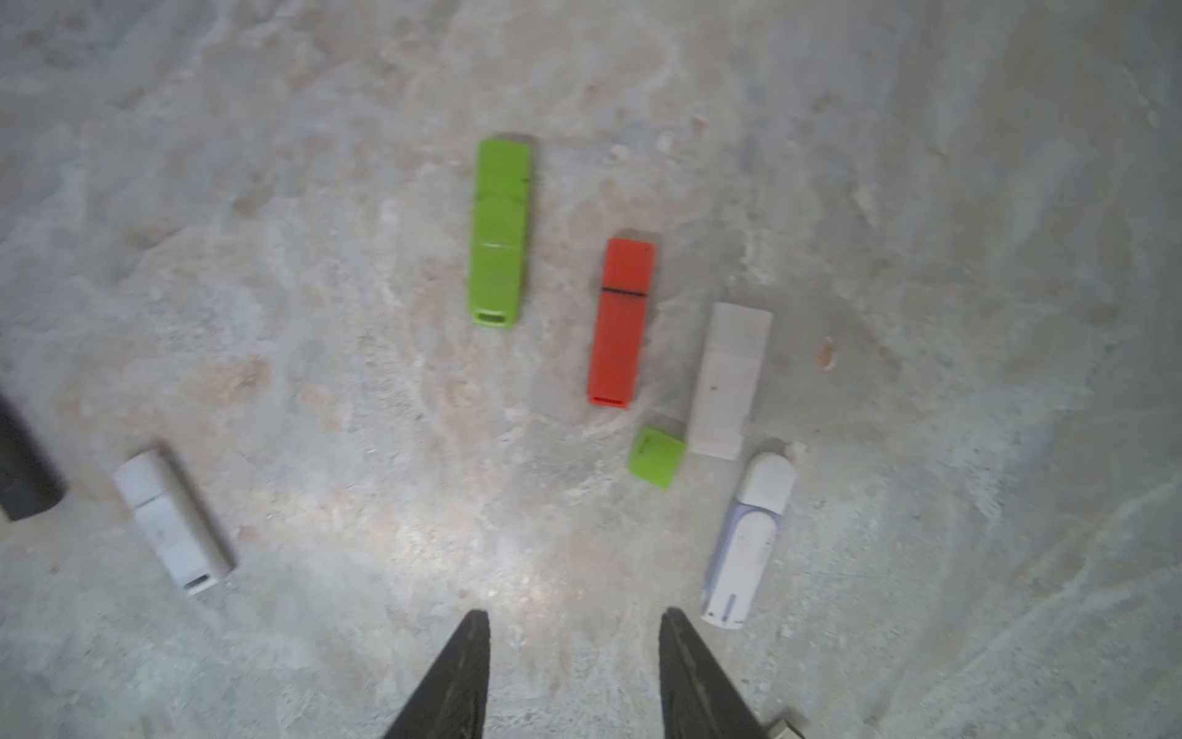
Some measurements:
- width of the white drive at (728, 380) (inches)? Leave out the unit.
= 0.9
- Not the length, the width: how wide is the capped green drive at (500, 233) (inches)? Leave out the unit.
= 0.8
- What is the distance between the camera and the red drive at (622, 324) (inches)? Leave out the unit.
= 5.9
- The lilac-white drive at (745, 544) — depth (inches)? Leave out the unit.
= 6.2
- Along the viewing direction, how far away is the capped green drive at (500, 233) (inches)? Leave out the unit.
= 5.7
